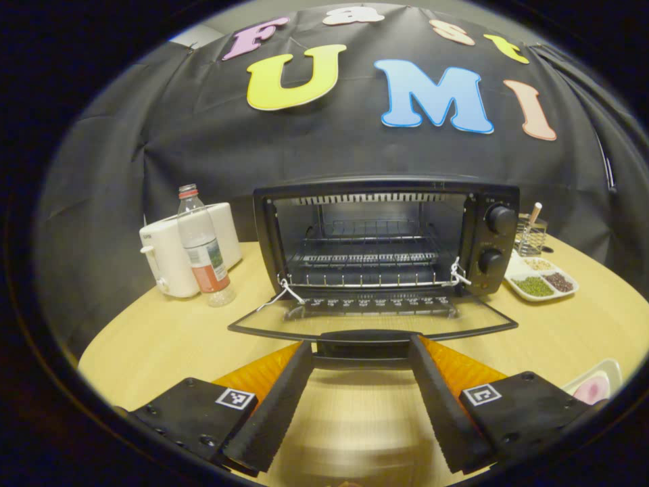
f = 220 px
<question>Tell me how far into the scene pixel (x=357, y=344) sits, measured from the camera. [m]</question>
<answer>Approx. 0.138m.</answer>
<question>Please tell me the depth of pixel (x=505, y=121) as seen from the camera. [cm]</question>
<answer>Approx. 38.5cm.</answer>
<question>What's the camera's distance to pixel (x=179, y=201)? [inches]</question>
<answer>Approx. 26.9in.</answer>
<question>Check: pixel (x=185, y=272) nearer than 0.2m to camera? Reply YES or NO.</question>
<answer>NO.</answer>
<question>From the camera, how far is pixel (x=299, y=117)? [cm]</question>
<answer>Approx. 53.1cm.</answer>
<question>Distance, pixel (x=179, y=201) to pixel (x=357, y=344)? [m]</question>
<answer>Approx. 0.844m.</answer>
